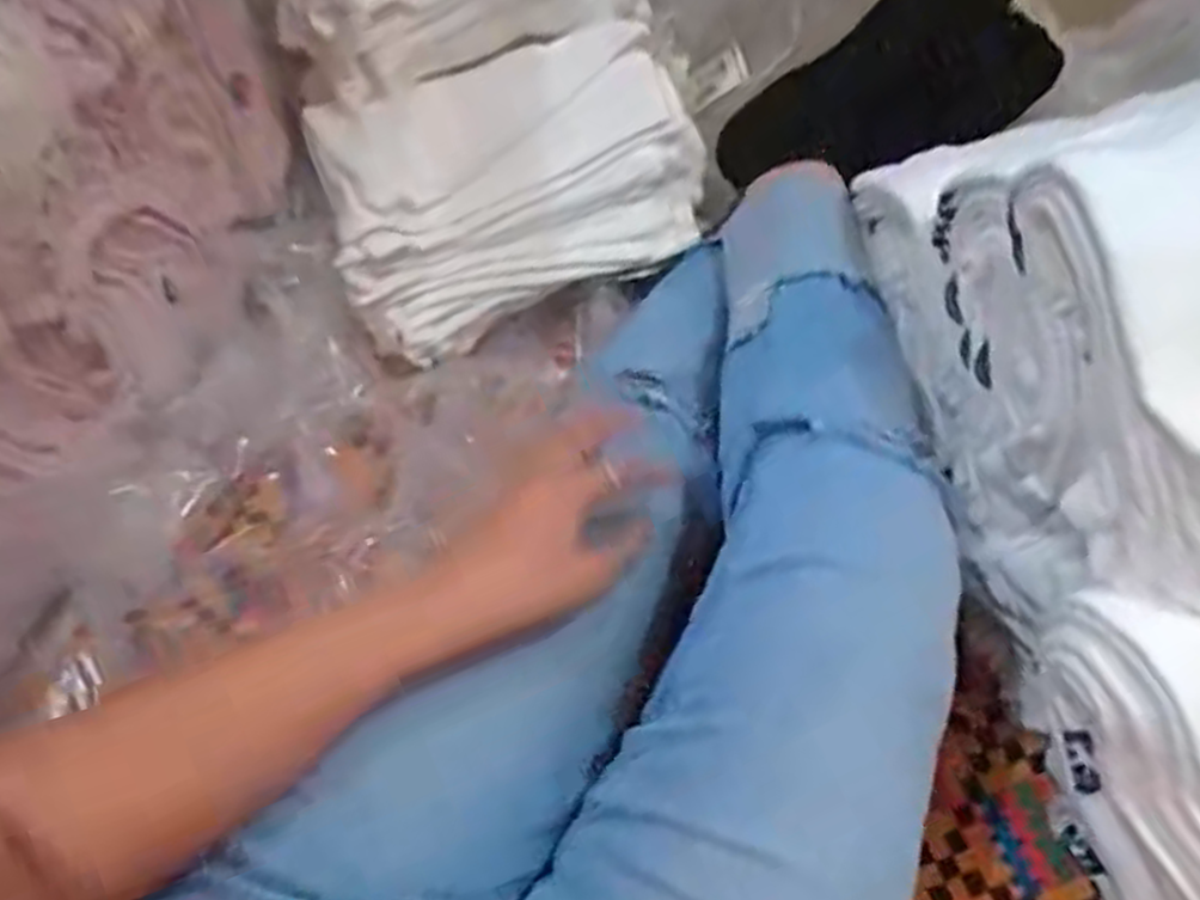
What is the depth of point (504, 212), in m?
0.602
